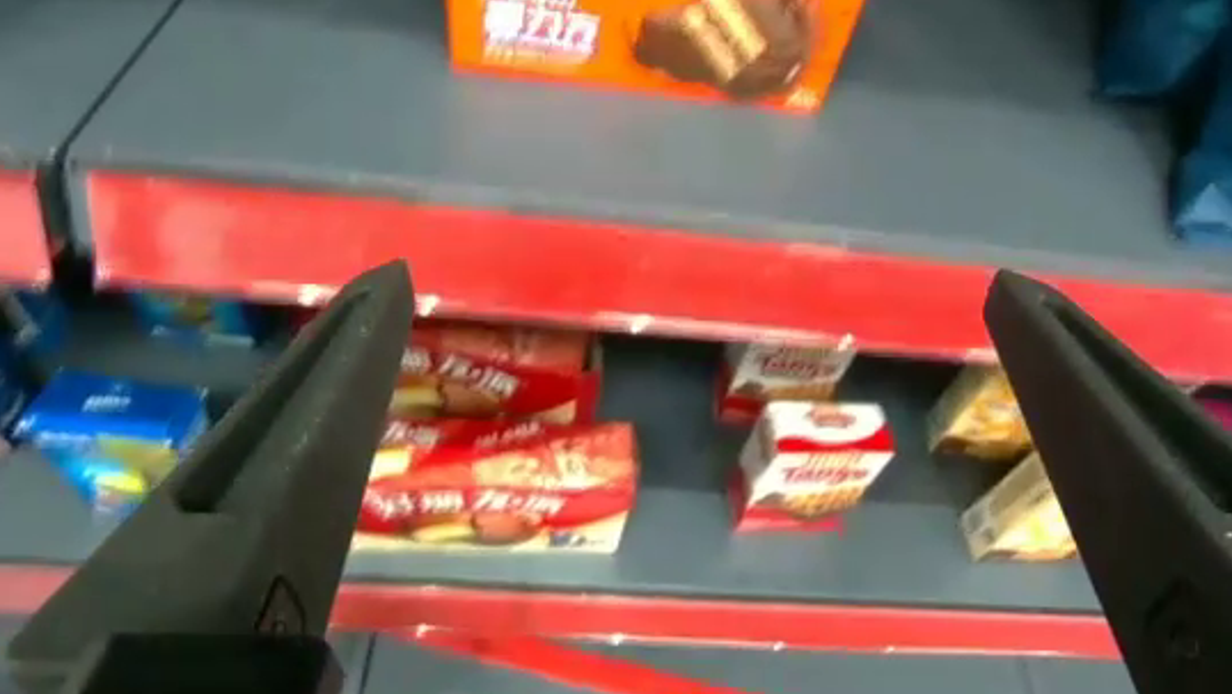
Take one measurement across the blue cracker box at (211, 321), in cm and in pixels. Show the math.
Actual size ≈ 10.5 cm
Edge pixels: (138, 312), (259, 327)
Apparent size = √((259 - 138)² + (327 - 312)²) = 122 px
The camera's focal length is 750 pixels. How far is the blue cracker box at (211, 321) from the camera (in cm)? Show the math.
Depth = focal length × actual size / apparent size = 750 × 10.5 / 122 = 64.5 cm
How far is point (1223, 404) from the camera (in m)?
0.817
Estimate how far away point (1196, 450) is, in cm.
8.7
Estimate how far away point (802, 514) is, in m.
0.654
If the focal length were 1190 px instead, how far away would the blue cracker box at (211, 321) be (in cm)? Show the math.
Depth = focal length × actual size / apparent size = 1190 × 10.5 / 122 = 102.4 cm
